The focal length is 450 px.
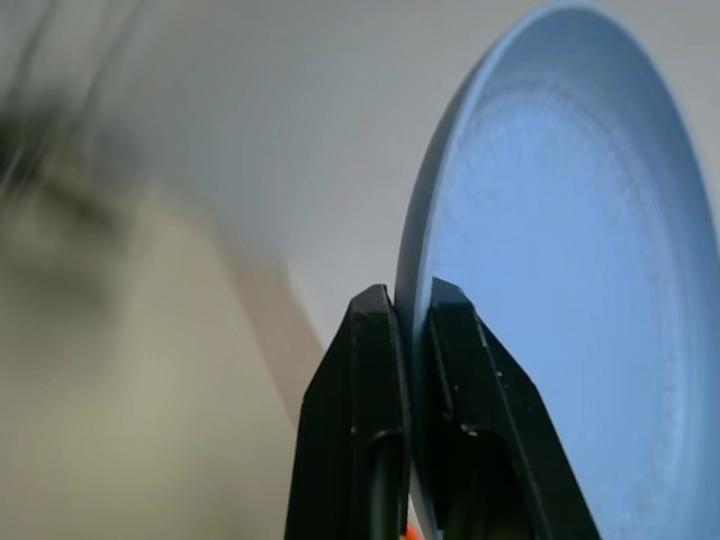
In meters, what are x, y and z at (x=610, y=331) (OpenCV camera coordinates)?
(0.102, 0.025, 0.176)

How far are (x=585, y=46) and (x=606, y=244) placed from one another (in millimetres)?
77

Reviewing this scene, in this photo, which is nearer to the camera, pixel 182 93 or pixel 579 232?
pixel 579 232

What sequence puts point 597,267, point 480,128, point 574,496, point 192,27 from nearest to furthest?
1. point 574,496
2. point 480,128
3. point 597,267
4. point 192,27

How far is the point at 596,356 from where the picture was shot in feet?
0.56

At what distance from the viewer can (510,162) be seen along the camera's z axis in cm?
13.7

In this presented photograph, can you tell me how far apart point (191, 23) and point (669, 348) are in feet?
2.81

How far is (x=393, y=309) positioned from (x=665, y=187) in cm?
16.6

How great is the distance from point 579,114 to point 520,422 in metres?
0.14

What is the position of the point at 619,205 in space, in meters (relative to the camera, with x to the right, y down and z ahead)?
(0.108, -0.026, 0.181)

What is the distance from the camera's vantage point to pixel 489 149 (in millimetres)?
130

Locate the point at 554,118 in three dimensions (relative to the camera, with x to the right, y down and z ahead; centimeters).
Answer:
(6.7, -5.1, 15.0)

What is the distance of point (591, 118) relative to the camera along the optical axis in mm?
163

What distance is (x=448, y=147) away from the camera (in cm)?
8.4

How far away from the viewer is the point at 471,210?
12.6cm

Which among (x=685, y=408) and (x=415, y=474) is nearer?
(x=415, y=474)

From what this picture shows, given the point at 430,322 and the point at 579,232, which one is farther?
the point at 579,232

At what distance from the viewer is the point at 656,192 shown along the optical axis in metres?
0.18

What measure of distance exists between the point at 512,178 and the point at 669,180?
93 millimetres

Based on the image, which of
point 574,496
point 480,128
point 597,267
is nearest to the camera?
point 574,496

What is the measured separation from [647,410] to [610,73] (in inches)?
5.18

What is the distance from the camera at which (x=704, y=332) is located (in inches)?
7.70

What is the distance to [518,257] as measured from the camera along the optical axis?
14.0 cm
